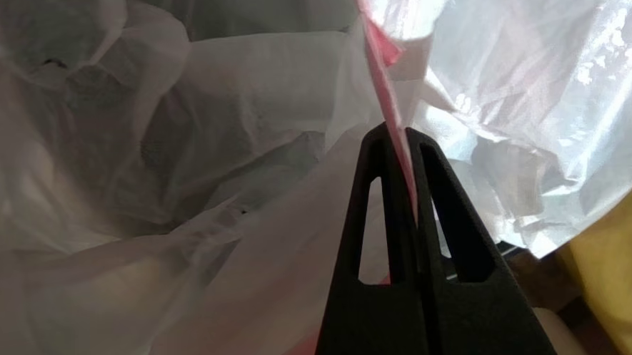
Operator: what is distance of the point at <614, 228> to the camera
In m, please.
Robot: 0.540 metres.
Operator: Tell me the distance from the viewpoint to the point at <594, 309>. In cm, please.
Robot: 61.0 centimetres.
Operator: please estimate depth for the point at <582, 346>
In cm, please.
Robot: 59.0 centimetres.
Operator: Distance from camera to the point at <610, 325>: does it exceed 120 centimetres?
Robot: Nope.
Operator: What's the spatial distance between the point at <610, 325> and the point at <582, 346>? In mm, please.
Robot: 48 millimetres.
